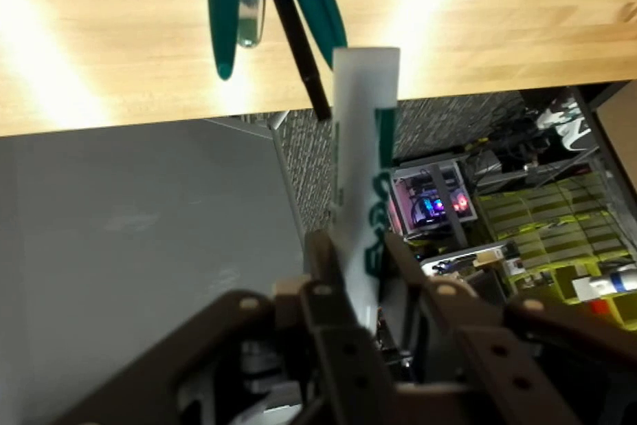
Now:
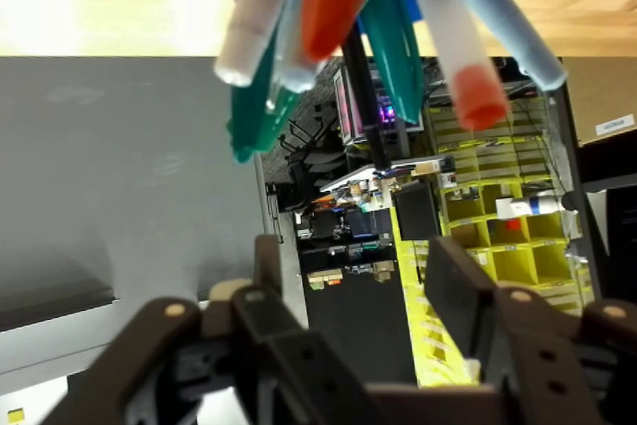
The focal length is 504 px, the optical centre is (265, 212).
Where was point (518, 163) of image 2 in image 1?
[588, 241]
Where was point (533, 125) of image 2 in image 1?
[595, 200]
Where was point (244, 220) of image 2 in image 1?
hidden
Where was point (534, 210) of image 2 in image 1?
[619, 287]
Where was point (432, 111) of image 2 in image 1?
[483, 199]
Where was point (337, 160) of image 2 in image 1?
hidden
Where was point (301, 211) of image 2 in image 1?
hidden
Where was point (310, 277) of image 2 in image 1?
hidden
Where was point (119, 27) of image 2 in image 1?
[145, 90]
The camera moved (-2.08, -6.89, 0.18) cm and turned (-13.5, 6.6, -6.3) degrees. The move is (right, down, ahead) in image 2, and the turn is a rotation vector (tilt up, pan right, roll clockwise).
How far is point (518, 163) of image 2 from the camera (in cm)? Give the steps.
Same point in image 1: (588, 241)
Lens distortion: small
Without the rotation = (588, 241) rotated by (13.5, -6.6, 6.3) degrees = (515, 154)
Shift in y = 154 - 163 = -9 px, too small to triangulate
Estimated depth ≈ 365.6 cm
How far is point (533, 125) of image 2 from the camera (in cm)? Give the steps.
Same point in image 1: (595, 200)
Lens distortion: small
Without the rotation = (595, 200) rotated by (13.5, -6.6, 6.3) degrees = (530, 116)
Shift in y = 116 - 125 = -9 px, too small to triangulate
Estimated depth ≈ 369.6 cm
